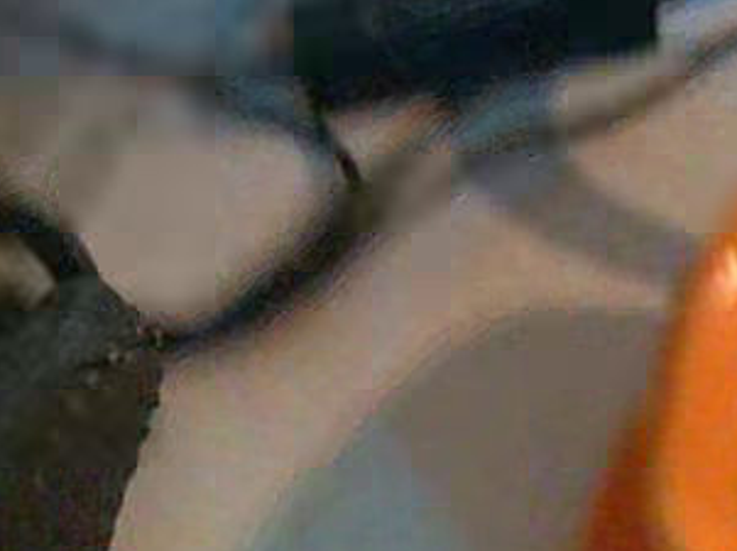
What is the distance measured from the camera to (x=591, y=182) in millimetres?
324

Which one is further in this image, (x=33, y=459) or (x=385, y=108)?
(x=385, y=108)

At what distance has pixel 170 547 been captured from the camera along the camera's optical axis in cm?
24.6

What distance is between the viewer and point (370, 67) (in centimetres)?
35.2

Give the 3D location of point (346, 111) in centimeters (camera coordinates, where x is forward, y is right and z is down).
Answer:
(35.9, -0.8, -5.9)

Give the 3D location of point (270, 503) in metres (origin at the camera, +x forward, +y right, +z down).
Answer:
(0.251, -0.025, 0.057)

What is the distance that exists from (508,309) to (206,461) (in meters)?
0.095

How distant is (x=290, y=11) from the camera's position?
39.1 cm

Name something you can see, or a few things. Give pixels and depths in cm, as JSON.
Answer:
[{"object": "black box", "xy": [473, 15], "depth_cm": 35.1}]

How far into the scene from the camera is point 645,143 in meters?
0.336

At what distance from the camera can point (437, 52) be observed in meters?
0.352

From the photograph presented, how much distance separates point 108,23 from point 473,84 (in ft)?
0.507

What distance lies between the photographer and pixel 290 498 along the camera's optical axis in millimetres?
251

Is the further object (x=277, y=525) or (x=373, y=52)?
(x=373, y=52)

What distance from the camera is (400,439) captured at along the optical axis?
0.849 feet

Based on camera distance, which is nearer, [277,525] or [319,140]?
[277,525]

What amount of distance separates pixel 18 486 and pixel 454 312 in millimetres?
224
